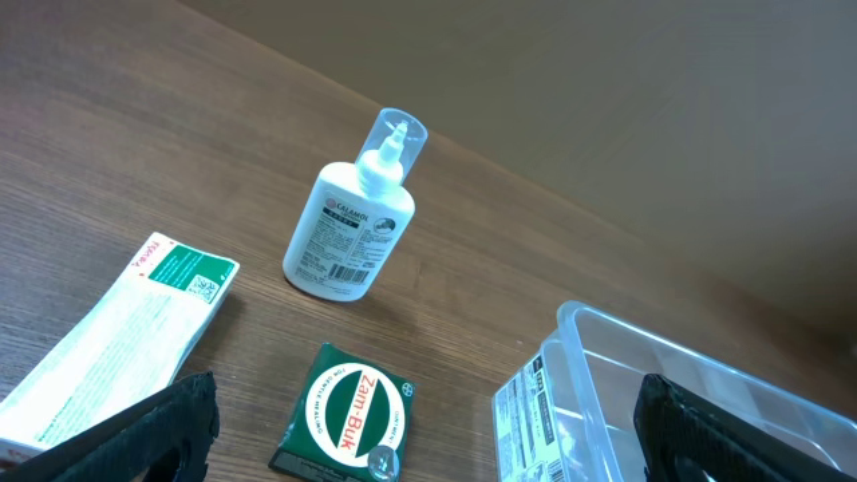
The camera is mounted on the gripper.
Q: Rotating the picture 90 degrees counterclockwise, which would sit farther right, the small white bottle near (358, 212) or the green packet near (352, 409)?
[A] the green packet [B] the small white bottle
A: A
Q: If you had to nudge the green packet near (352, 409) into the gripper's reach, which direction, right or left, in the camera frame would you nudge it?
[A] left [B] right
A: B
